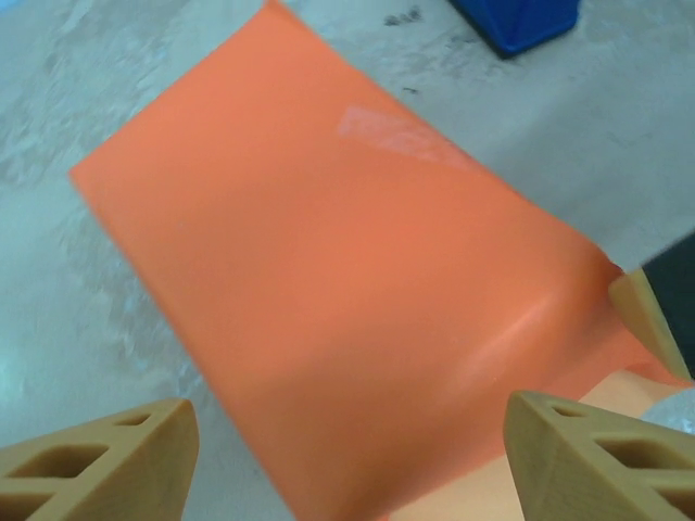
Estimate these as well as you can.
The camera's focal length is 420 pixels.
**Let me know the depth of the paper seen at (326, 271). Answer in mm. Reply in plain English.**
Looks like 173 millimeters.

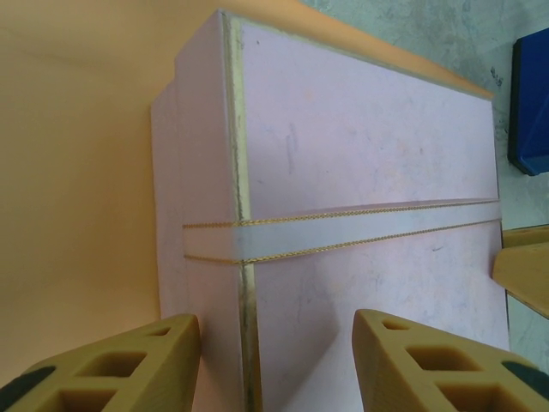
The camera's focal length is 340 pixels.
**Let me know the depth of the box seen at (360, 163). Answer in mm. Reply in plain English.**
Looks like 103 millimeters.

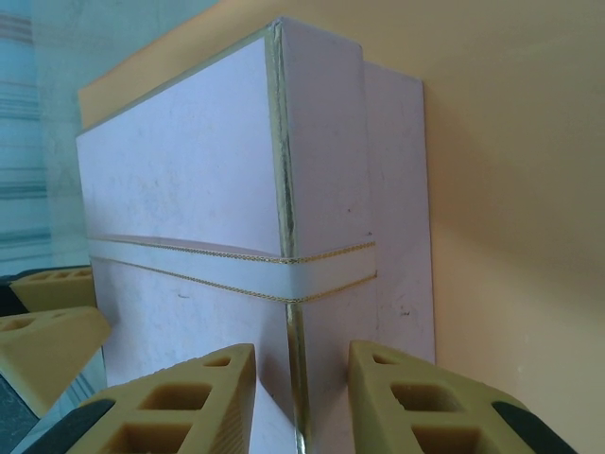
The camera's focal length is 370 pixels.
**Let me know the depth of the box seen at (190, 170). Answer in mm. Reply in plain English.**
Looks like 107 millimeters.

